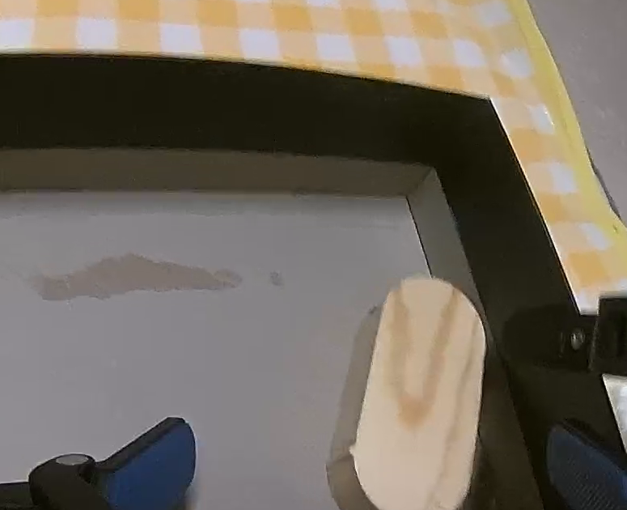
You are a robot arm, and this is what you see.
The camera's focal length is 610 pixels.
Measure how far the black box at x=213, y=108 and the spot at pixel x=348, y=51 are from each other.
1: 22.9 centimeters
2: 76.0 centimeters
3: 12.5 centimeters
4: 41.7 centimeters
3
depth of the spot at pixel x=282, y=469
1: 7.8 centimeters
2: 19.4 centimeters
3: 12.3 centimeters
2
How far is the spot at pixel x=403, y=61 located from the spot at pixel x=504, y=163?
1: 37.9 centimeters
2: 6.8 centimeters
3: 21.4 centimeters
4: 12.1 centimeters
4
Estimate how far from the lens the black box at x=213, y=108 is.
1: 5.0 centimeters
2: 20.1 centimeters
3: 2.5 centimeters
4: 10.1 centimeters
2
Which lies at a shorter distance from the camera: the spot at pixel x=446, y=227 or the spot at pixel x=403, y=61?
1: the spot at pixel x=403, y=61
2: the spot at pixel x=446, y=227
2
